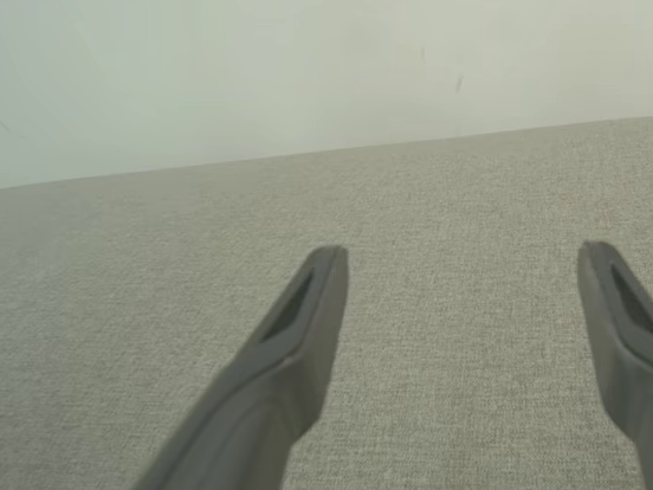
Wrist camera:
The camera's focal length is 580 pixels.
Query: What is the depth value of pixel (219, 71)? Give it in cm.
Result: 71.3 centimeters
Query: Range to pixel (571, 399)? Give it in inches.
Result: 8.0 inches
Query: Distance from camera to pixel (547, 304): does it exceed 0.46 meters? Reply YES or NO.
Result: NO
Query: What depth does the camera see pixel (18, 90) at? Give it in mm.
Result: 811 millimeters
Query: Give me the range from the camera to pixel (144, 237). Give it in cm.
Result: 41.0 centimeters
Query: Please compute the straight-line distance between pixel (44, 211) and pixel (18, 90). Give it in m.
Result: 0.383 meters
